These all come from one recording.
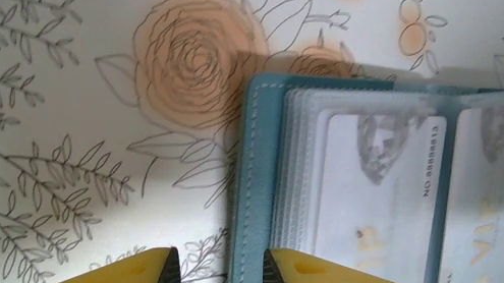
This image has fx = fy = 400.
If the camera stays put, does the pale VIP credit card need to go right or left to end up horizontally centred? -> left
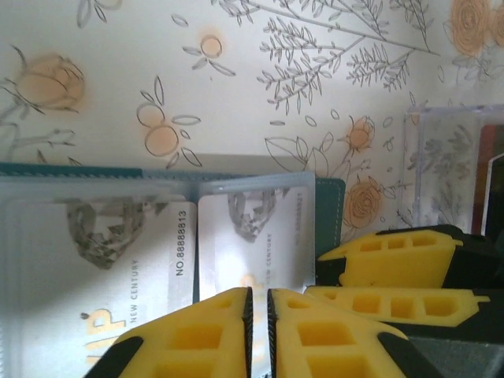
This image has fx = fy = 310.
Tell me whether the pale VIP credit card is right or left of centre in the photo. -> left
